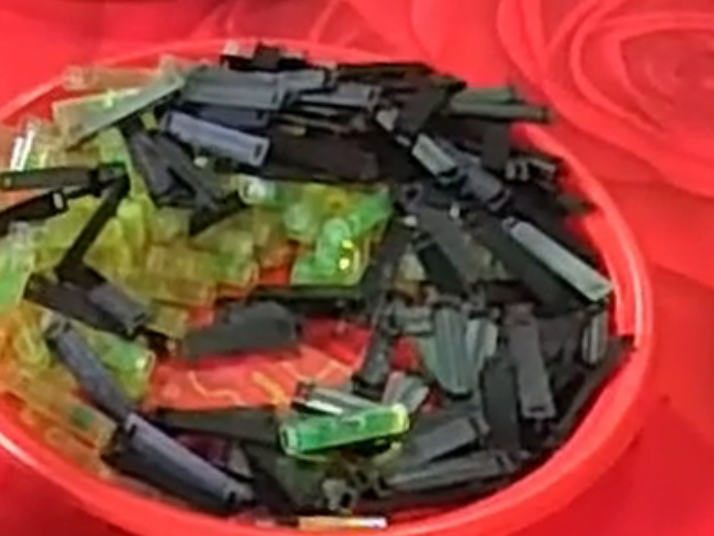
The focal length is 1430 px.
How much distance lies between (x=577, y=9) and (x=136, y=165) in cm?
27.2

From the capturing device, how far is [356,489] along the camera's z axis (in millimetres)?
457

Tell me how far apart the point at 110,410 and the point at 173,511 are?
0.140ft

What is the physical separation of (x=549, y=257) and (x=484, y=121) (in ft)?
0.235

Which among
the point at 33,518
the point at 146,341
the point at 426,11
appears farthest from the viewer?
the point at 426,11

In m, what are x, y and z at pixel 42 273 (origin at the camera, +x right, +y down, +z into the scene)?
(-0.107, 0.002, 0.484)

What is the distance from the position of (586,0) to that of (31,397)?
36.5 centimetres

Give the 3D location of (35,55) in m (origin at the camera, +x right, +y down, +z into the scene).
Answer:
(-0.142, -0.094, 0.619)

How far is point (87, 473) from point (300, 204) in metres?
0.136

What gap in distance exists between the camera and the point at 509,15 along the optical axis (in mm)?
687

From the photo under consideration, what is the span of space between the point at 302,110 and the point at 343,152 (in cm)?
2.2

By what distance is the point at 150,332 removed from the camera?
1.585ft

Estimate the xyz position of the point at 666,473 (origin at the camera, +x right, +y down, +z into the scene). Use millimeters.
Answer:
(101, 67, 493)

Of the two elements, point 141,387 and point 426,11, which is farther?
point 426,11

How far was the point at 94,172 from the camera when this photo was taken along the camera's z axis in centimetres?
49.9

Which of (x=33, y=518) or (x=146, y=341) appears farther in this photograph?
(x=146, y=341)

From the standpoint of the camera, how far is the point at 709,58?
676 mm

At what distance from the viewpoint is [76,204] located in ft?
1.633

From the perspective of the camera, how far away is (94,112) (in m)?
0.537

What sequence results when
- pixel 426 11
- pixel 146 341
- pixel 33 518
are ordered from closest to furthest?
pixel 33 518 < pixel 146 341 < pixel 426 11

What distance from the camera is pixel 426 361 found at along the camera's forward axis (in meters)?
0.502

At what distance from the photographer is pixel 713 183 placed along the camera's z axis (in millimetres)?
609
